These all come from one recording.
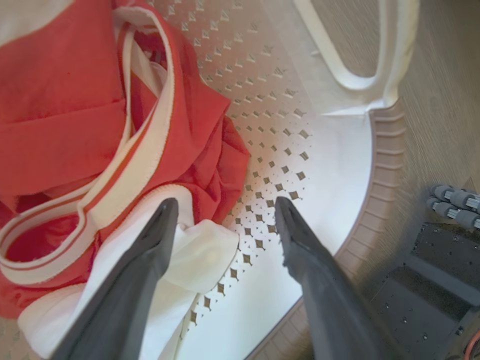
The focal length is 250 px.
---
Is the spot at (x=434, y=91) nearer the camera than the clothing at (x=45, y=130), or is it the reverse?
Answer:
clothing at (x=45, y=130)
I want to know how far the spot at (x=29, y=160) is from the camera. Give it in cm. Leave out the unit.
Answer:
11.3
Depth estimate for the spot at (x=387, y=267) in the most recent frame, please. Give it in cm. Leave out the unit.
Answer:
36.7
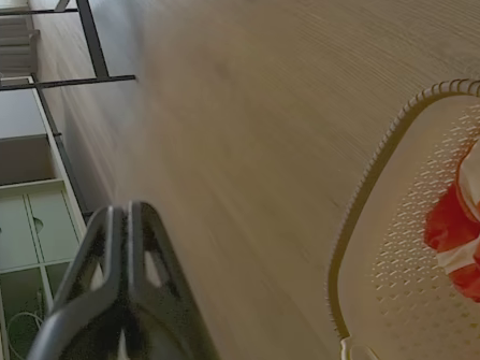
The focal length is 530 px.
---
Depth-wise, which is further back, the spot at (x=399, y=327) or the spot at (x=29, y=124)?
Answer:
spot at (x=29, y=124)
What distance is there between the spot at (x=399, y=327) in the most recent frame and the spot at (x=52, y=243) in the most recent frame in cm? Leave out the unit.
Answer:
155.1
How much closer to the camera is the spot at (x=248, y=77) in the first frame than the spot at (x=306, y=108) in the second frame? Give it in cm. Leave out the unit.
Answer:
82.5
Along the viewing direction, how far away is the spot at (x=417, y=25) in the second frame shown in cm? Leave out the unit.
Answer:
70.2
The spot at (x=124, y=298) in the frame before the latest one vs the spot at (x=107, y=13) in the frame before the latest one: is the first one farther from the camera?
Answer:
No.
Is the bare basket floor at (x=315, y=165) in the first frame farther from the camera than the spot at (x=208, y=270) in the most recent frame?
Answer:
No.
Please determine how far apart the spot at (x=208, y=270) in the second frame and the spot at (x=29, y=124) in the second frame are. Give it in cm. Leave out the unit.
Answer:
128.4
